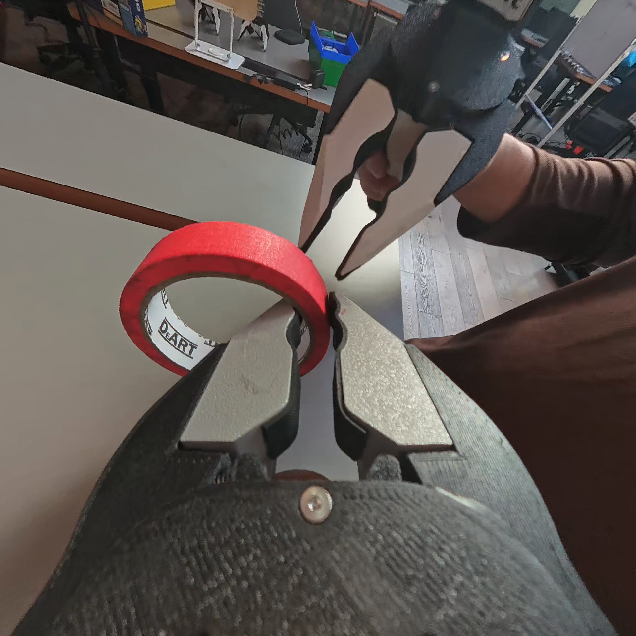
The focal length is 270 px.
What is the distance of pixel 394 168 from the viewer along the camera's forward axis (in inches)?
7.70

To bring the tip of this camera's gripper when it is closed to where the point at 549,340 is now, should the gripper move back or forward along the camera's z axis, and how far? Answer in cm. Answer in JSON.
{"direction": "forward", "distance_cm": 4.3}

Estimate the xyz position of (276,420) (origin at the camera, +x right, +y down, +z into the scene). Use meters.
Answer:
(-0.011, 0.027, 0.069)

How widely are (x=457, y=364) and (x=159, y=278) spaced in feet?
0.879

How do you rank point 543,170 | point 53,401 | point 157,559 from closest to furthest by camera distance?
point 157,559, point 53,401, point 543,170

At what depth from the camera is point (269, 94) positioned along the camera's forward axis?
4.182 feet

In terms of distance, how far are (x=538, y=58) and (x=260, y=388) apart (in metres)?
6.070

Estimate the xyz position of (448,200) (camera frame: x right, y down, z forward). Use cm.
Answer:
(117.8, -106.1, 241.9)

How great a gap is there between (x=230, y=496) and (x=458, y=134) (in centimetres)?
19.0

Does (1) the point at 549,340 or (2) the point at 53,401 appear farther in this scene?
(1) the point at 549,340

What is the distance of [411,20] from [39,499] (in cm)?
32.4

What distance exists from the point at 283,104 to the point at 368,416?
165.1 cm

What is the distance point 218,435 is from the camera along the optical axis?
0.066m

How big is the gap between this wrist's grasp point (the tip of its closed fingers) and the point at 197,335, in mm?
78

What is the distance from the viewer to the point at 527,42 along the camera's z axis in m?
3.856

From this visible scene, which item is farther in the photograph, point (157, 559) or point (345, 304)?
point (345, 304)

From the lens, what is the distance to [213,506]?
49 millimetres

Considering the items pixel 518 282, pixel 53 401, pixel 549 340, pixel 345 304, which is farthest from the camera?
pixel 518 282

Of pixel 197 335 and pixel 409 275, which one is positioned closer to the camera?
pixel 197 335

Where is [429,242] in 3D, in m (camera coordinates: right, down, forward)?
(0.847, -0.573, 2.029)

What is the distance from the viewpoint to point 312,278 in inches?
4.65

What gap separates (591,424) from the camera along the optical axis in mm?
147

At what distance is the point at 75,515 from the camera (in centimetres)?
14.0

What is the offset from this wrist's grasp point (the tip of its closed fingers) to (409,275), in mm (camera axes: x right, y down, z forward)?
(616, -273, 1636)

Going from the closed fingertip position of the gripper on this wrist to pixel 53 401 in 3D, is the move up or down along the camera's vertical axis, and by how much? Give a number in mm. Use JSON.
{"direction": "down", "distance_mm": 65}

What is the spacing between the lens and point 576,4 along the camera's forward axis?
4647mm
